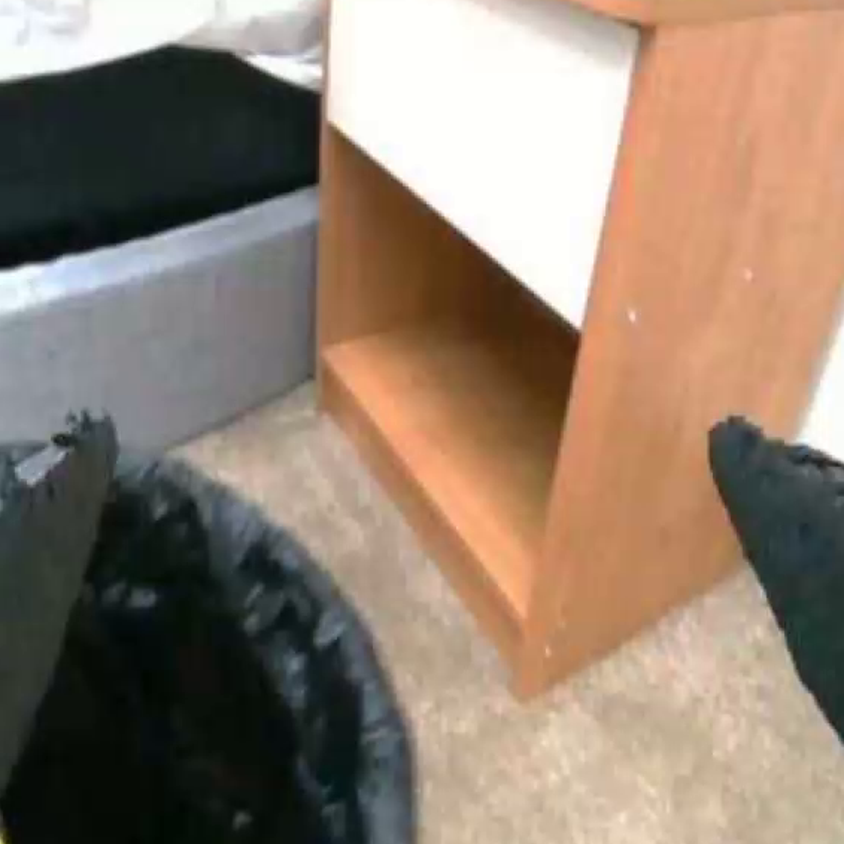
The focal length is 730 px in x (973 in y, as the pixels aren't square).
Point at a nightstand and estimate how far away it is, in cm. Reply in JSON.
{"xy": [606, 161], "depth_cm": 44.8}
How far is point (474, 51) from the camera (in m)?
0.525
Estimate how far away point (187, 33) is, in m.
0.645
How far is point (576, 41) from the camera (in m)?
0.446
